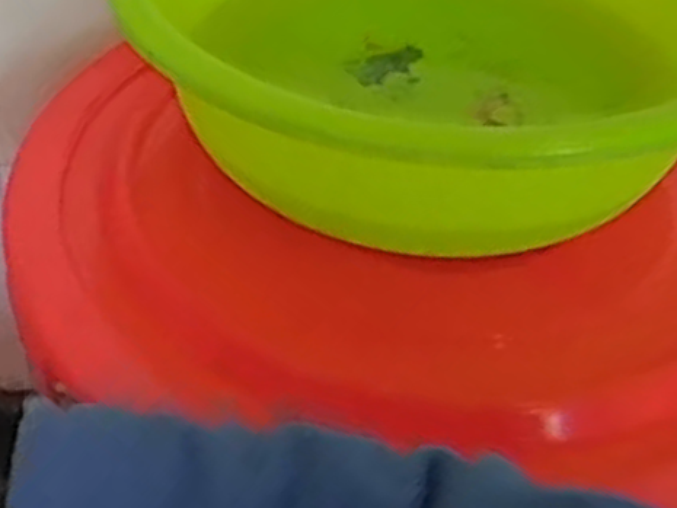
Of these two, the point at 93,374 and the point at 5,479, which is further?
the point at 93,374

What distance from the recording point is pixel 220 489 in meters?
0.329

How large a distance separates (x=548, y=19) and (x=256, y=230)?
278 mm

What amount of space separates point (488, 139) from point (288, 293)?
15.1cm

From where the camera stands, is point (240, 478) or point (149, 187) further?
point (149, 187)

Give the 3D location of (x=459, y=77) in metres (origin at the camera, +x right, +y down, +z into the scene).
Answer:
(0.083, -0.123, 0.750)

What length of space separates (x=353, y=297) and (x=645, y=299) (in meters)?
0.155

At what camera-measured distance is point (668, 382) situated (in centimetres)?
56.0

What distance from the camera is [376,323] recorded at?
0.573 metres

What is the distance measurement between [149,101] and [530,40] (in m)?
0.268

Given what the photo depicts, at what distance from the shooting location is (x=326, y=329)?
1.856ft

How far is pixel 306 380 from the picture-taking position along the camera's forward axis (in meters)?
0.539

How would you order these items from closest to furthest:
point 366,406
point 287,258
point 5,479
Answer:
point 5,479 < point 366,406 < point 287,258

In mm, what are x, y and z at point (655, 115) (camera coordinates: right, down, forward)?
(143, -64, 508)

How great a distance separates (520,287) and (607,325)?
0.047 meters

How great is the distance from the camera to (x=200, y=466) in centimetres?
33.0

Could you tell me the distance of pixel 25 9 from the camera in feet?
2.753

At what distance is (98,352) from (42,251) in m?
0.074

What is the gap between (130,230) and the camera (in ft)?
1.946

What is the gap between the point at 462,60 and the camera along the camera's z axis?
75.4cm

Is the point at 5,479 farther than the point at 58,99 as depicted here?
No

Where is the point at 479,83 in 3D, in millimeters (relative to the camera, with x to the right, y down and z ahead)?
(93, -114, 725)

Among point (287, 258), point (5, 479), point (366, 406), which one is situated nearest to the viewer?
point (5, 479)
